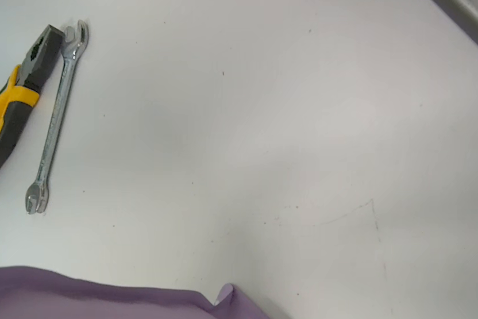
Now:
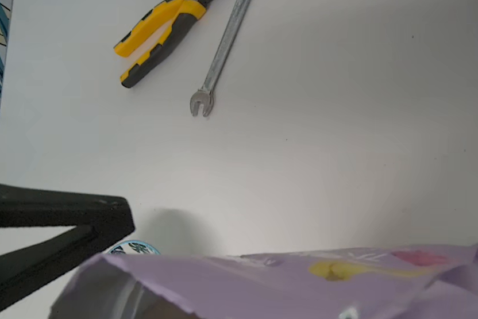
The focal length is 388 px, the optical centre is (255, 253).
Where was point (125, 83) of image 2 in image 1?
out of view
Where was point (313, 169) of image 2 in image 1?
[142, 258]
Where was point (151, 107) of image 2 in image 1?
[3, 210]
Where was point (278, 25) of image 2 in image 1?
[100, 93]
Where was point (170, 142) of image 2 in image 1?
[15, 248]
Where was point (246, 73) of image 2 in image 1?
[76, 153]
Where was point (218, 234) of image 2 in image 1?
out of view
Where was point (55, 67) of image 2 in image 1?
out of view
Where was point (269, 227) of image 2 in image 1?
out of view
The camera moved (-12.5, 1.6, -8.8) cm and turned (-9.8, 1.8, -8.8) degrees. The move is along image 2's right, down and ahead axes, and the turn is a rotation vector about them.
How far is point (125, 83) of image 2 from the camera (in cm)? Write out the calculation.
Same point in image 1: out of view, so can't triangulate
Estimated depth ≈ 44.3 cm
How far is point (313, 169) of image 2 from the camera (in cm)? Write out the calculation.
Same point in image 1: (142, 258)
Lens distortion: small, but non-square pixels can throw off triangulation
Estimated depth ≈ 32.8 cm
